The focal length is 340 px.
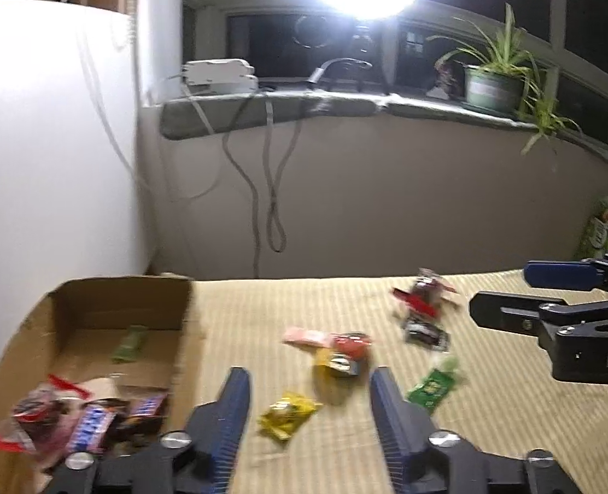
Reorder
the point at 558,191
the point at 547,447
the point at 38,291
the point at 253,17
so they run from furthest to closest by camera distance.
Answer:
the point at 253,17 > the point at 558,191 > the point at 38,291 > the point at 547,447

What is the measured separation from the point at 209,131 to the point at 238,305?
0.391m

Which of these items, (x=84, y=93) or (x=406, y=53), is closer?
(x=84, y=93)

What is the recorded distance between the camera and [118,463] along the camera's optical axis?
6.2 cm

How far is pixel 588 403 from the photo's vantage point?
0.713 feet

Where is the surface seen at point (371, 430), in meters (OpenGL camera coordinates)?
(0.052, -0.140, -0.226)

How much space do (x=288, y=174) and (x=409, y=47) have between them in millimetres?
991

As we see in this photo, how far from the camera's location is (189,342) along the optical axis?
0.236m

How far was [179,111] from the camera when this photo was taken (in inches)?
22.64

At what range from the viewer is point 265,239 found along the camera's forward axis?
0.716m

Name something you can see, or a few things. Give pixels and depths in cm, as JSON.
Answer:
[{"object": "plant", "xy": [498, 66], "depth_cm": 59.2}, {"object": "cardboard box", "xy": [42, 320], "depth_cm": 25.2}, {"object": "green sweet", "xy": [131, 344], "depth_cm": 28.1}, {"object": "red packet", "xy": [38, 409], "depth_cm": 14.7}, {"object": "yellow packet", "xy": [286, 412], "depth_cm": 23.0}]

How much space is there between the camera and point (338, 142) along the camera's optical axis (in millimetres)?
626

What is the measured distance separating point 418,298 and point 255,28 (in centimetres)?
130.3

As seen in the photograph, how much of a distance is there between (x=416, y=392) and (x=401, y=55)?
53.58 inches

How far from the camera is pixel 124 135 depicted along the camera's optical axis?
1.725 ft

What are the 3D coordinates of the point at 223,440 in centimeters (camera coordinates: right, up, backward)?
(-2.1, -4.9, -7.4)

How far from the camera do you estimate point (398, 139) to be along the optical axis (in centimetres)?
62.9

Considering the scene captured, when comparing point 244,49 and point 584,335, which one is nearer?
point 584,335
